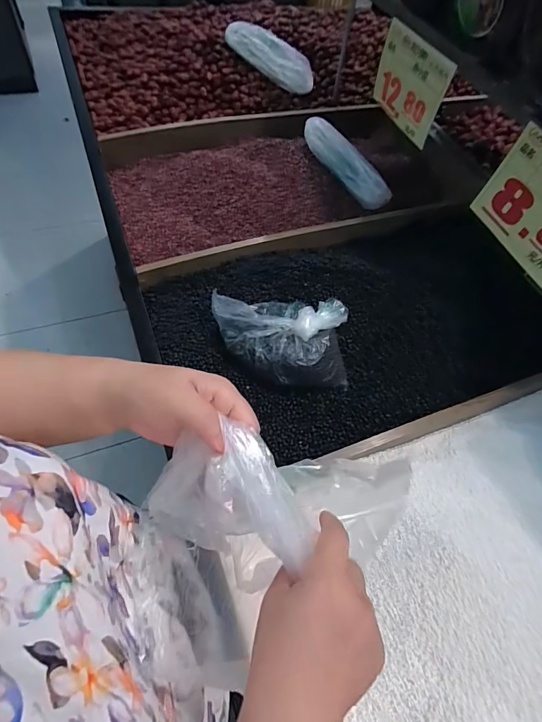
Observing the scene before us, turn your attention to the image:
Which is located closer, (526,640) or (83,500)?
(83,500)

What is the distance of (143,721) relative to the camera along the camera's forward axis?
205 millimetres

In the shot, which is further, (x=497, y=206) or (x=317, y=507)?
(x=497, y=206)

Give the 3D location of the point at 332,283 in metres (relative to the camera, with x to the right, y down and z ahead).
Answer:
(0.111, -0.141, 0.718)

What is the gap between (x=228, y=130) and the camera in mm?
990

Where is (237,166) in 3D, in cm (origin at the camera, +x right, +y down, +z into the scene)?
(-7.5, -43.3, 87.7)

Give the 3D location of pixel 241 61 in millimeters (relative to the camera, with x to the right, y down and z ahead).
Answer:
(-82, -815, 1071)

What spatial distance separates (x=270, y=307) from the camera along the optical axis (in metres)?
0.674

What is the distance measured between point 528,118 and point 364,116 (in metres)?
0.581

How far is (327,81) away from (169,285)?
83.0 centimetres

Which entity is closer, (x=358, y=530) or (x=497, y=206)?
(x=358, y=530)

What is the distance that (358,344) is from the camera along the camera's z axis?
26.70 inches

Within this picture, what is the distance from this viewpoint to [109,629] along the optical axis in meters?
0.235

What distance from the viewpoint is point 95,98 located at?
102.3 cm

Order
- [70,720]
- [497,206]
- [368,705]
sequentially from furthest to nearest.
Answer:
[497,206] > [368,705] > [70,720]

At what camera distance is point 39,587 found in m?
0.208

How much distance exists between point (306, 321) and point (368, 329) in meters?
0.150

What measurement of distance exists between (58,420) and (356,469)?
254mm

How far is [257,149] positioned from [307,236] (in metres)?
0.347

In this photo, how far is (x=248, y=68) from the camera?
1072 mm

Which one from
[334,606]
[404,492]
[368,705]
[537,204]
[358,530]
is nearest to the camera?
[334,606]

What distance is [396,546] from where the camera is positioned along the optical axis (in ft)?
1.572

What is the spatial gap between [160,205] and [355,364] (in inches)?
21.48
